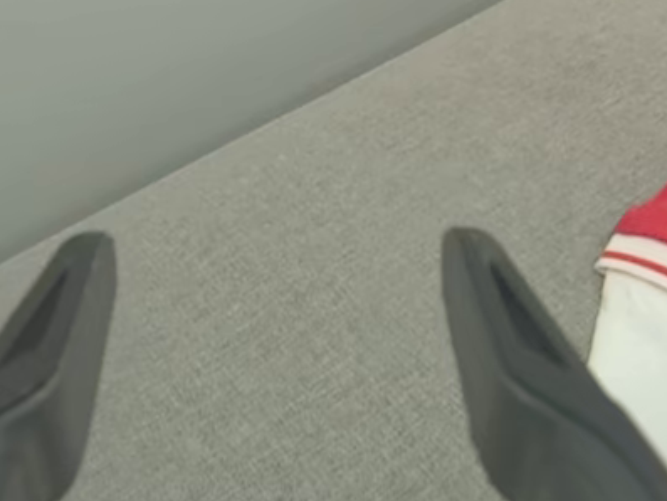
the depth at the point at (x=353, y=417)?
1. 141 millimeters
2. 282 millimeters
2
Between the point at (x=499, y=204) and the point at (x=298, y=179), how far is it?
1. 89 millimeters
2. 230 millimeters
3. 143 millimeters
1
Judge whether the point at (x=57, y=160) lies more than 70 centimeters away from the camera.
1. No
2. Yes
1
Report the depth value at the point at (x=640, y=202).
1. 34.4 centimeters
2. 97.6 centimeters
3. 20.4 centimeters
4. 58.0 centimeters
1
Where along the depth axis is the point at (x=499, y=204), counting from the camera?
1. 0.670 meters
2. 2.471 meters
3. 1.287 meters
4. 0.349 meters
4
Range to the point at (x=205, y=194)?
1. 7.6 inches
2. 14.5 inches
2
